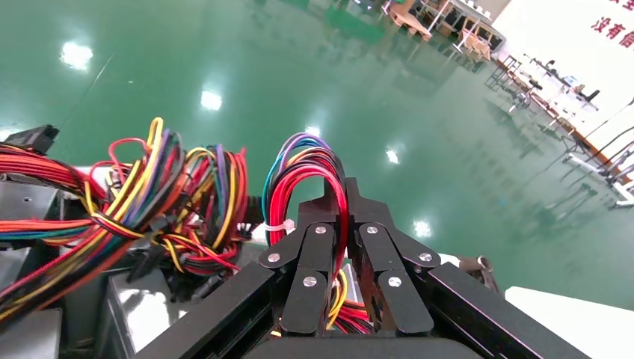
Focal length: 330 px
the depth at point (596, 31), in meters? Reply in plain English. -> The z-distance from the camera to point (596, 31) is 3.493 meters.
Point (596, 31) to point (104, 248), how far, in meters? Reply in plain English. -> Point (596, 31) and point (104, 248) are 4.852 meters apart.
Tell me if point (10, 160) is nearer to the camera than 0.3 meters. True or false? -> true
Of the two, point (136, 338) and point (407, 295), which one is farther back? Reply in plain English. -> Checking point (136, 338) against point (407, 295), the farther from the camera turns out to be point (136, 338).
How far off is point (104, 248) from whoever took this picture, in meters? Reply in plain English. -> From the look of it, point (104, 248) is 0.179 meters from the camera.
Estimate the true distance between point (505, 313) and point (10, 160). Measure in meters. Reply in plain English. -> Between point (505, 313) and point (10, 160), the distance is 0.249 meters.
